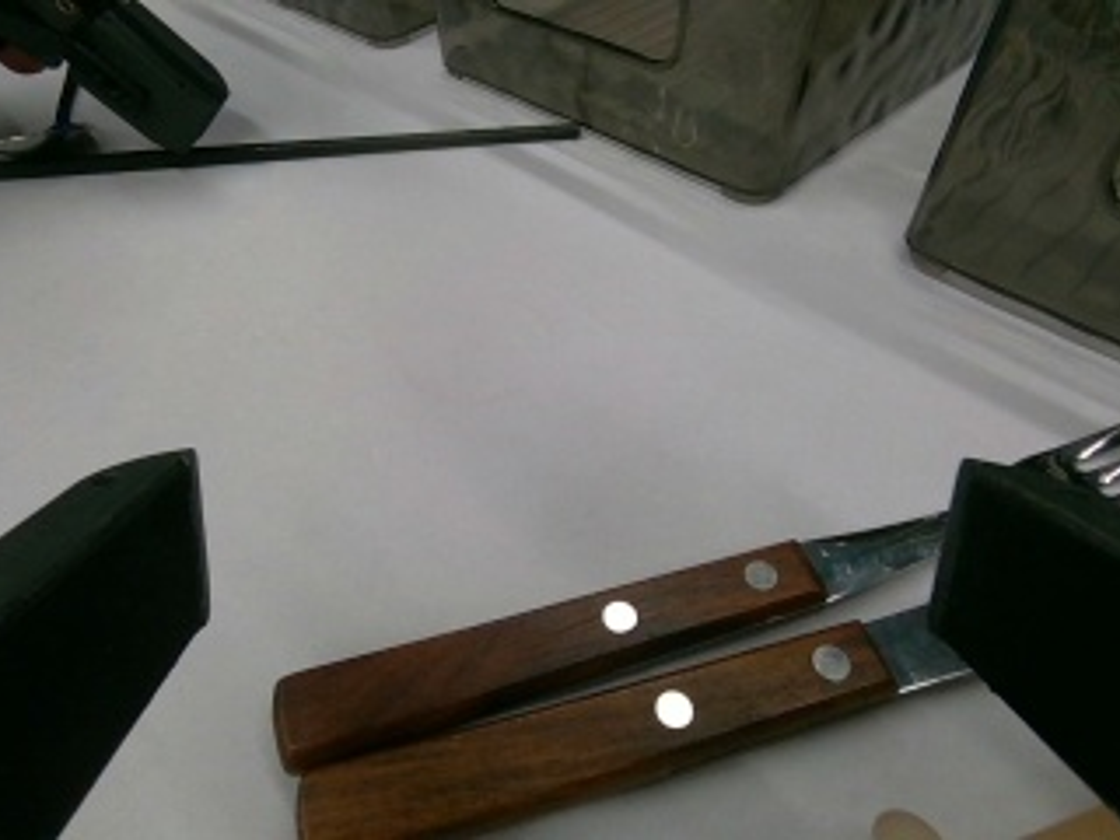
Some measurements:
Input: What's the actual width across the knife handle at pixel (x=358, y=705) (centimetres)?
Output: Approximately 1.3cm.
